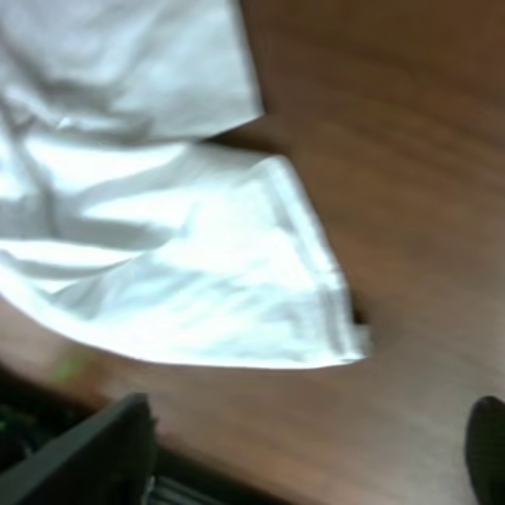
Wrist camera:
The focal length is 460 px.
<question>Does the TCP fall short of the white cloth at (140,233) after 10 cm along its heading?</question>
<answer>Yes.</answer>
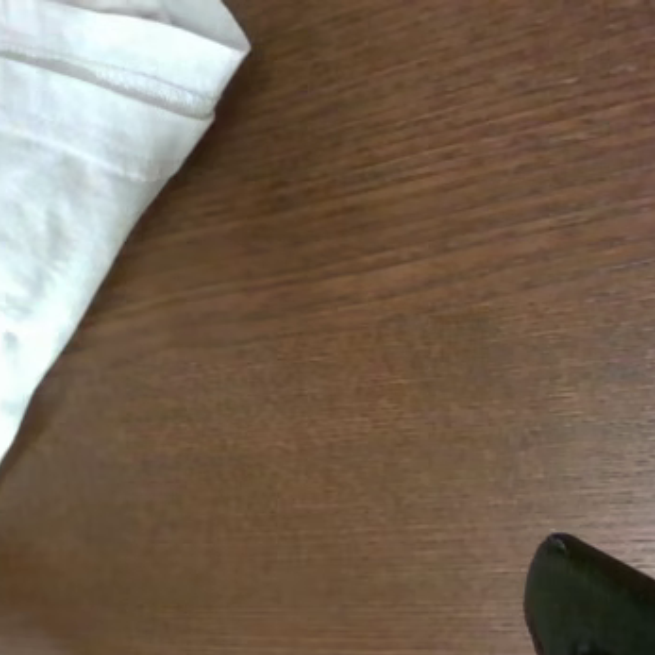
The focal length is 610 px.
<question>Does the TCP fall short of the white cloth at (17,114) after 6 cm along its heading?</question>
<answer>Yes.</answer>
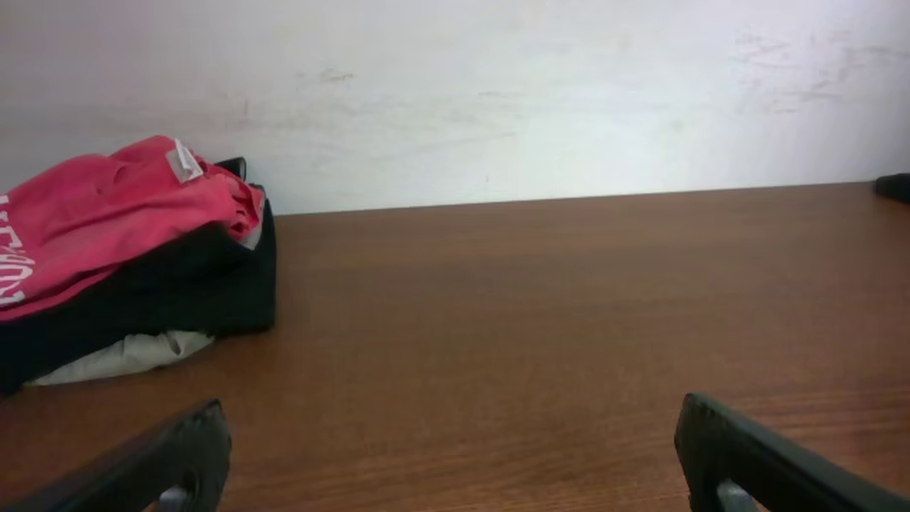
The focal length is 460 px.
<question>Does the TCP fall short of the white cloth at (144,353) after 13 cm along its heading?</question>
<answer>Yes.</answer>
